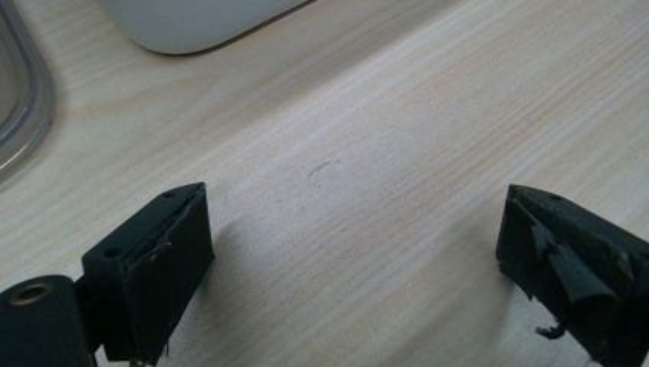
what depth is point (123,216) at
4.2 inches

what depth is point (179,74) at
5.3 inches

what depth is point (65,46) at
5.6 inches

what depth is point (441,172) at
4.5 inches

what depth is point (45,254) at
3.9 inches

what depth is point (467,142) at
4.7 inches

